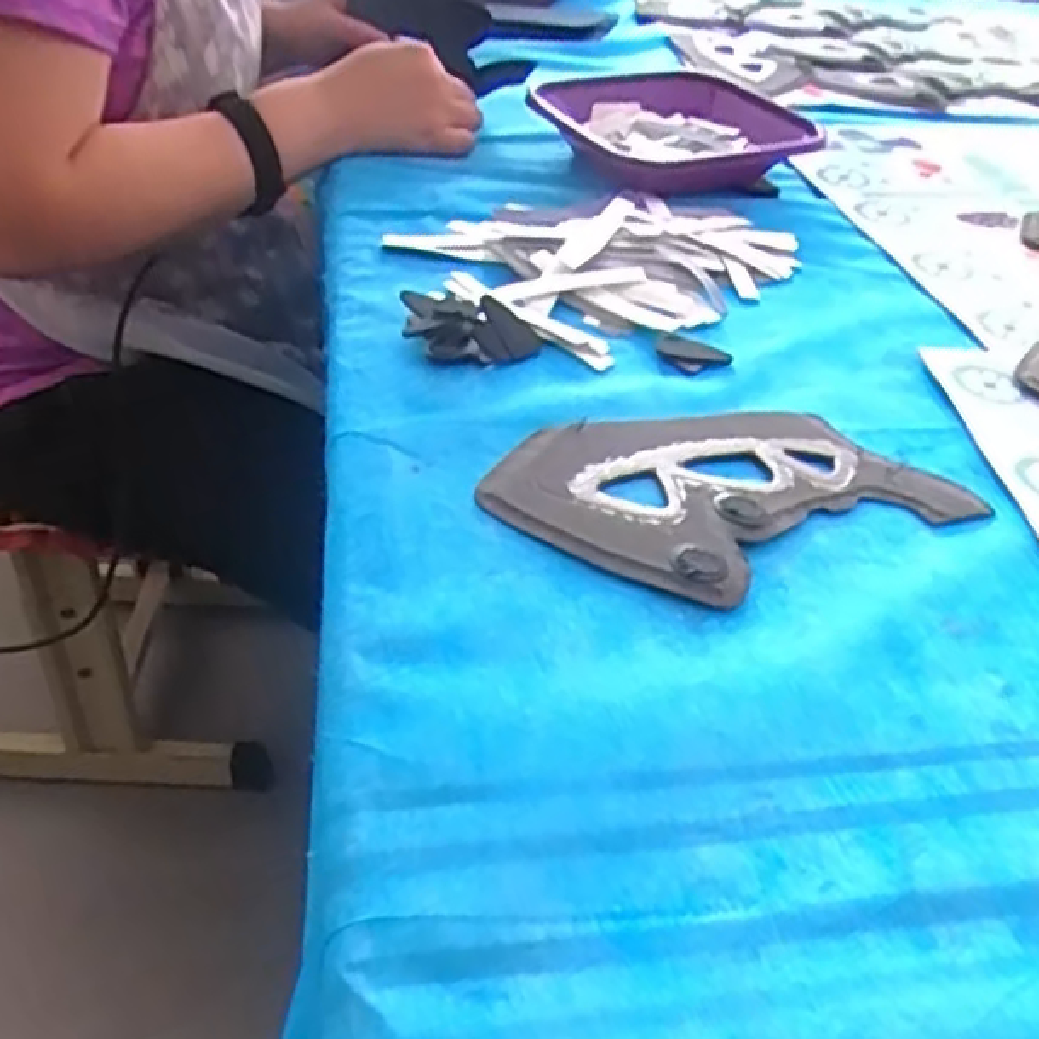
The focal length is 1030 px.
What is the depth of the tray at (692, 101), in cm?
78.7
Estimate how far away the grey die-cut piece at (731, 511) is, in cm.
47.1
